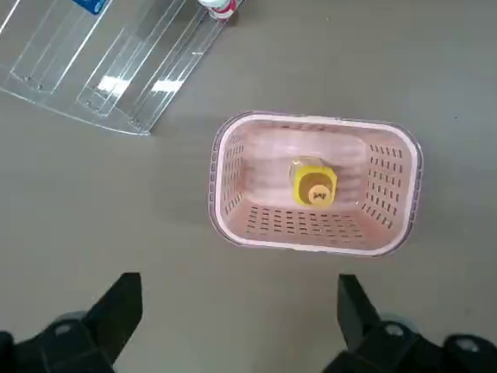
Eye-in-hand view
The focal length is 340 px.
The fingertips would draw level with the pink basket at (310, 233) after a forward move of 15.3 inches.
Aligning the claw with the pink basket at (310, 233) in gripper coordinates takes 3.4 inches right and 4.0 inches down.
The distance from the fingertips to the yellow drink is 11.4 inches.
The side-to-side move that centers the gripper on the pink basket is 3.4 inches right.
